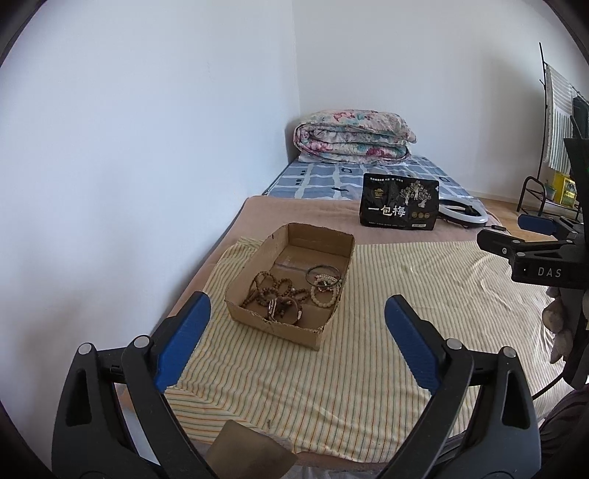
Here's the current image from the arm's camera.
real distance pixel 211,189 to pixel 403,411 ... 618 mm.
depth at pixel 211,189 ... 559 mm.
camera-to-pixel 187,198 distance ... 463 mm.
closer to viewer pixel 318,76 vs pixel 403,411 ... Pixel 403,411.
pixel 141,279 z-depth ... 333 mm.
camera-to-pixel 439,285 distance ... 402 mm.
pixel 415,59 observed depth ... 1176 mm.
